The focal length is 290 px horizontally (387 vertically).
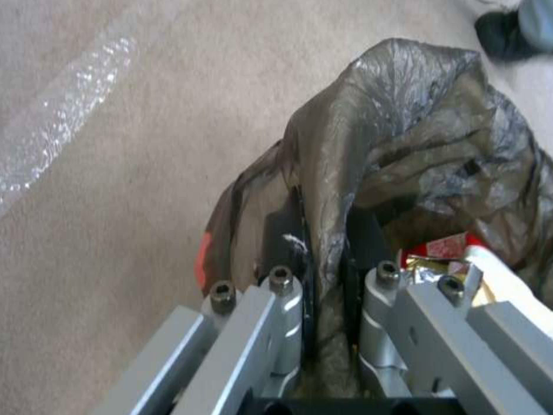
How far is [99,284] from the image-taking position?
1.034 ft

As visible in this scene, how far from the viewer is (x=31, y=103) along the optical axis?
0.337 meters

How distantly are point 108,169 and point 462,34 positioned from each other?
877mm

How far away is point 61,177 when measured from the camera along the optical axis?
0.331m

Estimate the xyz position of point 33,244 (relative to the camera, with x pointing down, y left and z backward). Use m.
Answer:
(0.030, 0.261, -0.304)

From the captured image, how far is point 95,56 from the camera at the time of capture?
0.369 m

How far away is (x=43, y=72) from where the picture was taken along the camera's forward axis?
1.132ft

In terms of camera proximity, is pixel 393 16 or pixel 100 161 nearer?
pixel 100 161

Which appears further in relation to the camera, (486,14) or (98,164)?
(486,14)

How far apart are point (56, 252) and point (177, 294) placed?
133 mm

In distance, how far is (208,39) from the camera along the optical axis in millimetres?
404

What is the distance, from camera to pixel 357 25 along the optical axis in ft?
1.849

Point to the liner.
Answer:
[407, 141]

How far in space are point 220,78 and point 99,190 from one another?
18.9cm

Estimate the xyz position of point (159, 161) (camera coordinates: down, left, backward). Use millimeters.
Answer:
(-42, 143, -351)

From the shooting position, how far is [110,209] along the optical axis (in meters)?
0.334

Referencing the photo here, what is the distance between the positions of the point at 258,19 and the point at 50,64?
0.934ft

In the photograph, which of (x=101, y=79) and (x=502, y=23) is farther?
(x=502, y=23)

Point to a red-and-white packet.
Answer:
(445,249)
